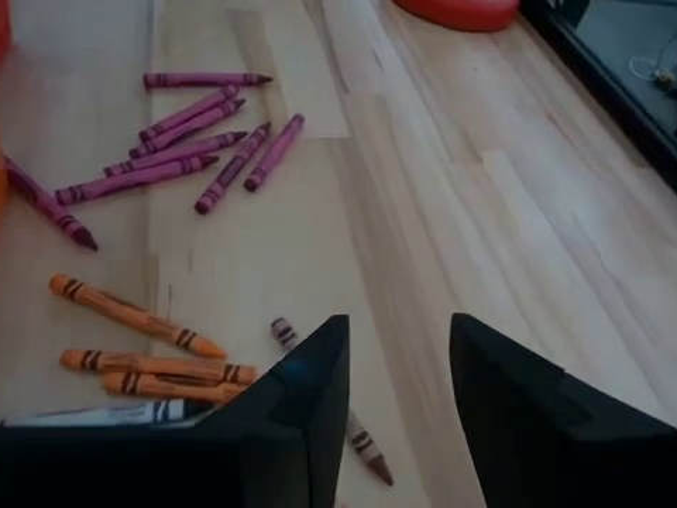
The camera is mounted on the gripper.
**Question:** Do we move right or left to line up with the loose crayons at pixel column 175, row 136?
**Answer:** left

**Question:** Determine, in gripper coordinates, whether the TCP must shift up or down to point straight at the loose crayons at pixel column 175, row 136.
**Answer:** up

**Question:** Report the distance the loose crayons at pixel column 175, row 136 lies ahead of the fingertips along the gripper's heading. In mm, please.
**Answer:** about 205 millimetres

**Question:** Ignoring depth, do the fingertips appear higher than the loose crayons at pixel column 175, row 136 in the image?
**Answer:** no

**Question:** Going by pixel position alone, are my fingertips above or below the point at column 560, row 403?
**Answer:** above

